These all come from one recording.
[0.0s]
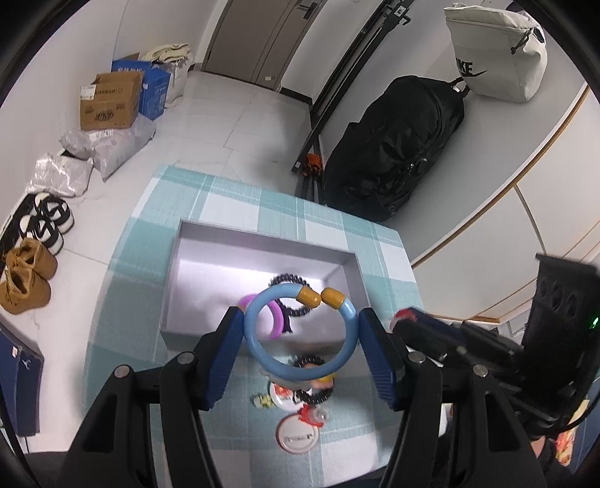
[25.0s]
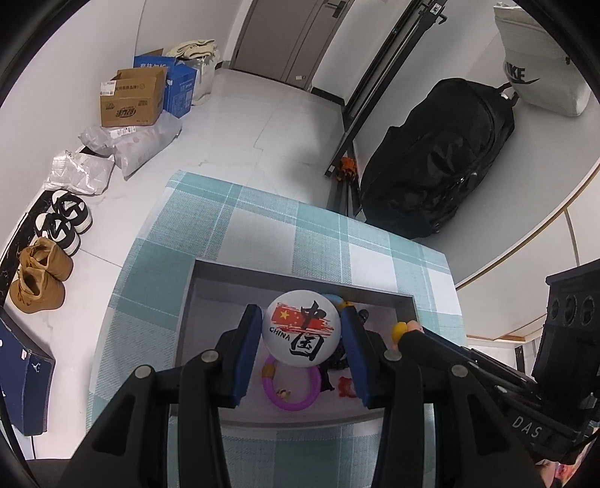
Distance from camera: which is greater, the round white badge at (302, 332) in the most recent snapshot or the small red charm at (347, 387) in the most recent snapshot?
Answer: small red charm
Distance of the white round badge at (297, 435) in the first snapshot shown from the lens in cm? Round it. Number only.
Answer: 17
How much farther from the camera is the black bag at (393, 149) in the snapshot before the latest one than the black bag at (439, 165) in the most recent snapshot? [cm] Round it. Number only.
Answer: 7
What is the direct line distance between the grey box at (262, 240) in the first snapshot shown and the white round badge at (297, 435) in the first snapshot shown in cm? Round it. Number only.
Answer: 19
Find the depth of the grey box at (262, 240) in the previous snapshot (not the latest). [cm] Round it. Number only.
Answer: 21
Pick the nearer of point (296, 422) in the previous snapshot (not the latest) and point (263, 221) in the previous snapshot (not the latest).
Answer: point (296, 422) in the previous snapshot (not the latest)
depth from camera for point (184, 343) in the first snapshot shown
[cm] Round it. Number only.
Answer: 15
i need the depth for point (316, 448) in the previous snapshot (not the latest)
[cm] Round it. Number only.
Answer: 16
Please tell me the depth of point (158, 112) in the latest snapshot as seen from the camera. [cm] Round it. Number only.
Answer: 70
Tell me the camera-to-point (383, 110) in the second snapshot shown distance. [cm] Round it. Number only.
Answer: 93
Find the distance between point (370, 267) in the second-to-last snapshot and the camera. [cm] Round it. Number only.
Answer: 34
